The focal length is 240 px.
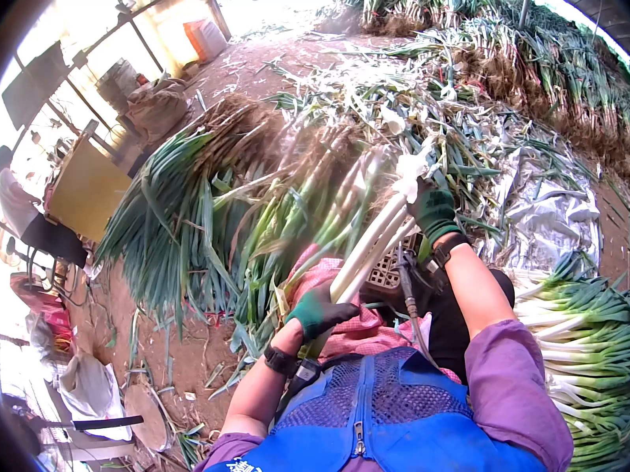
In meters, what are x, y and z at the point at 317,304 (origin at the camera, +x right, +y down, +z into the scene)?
(0.003, 0.117, 0.401)

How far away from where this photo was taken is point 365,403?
229mm

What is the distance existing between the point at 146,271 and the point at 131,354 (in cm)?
81.6

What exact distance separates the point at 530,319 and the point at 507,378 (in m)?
0.637

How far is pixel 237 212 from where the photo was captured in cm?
84.6

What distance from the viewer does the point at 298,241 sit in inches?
28.21

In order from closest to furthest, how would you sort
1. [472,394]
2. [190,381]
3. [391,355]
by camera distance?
1. [472,394]
2. [391,355]
3. [190,381]

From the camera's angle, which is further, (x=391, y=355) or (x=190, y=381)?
(x=190, y=381)

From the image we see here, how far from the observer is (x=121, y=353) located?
1.050 metres

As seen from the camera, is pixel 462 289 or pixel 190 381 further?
pixel 190 381

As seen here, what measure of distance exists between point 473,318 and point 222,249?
2.612ft

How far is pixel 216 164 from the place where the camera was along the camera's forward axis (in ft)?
2.909

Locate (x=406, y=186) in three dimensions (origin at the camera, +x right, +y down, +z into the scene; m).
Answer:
(0.178, -0.098, 0.444)

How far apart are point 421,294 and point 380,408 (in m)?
0.636

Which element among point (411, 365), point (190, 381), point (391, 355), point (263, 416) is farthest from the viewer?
point (190, 381)

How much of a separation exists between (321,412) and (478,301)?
28.3cm

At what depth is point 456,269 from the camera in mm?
362

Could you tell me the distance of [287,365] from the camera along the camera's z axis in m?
0.359

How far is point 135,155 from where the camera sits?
1368 millimetres

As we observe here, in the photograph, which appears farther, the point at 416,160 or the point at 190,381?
the point at 190,381

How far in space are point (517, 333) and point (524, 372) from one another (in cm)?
6.2

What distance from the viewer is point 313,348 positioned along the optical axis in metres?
0.415

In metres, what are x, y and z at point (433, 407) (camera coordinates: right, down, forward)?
(0.139, 0.208, 0.213)
